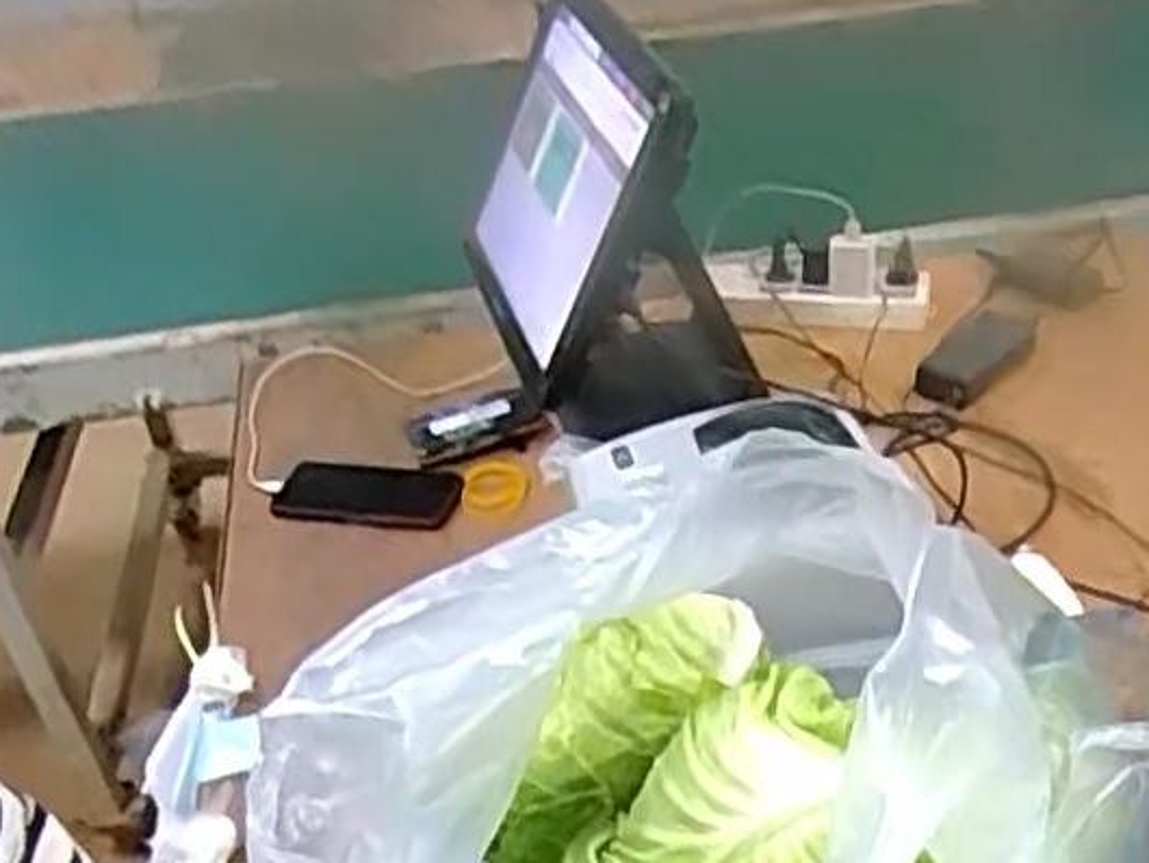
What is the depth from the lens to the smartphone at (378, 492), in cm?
126.8
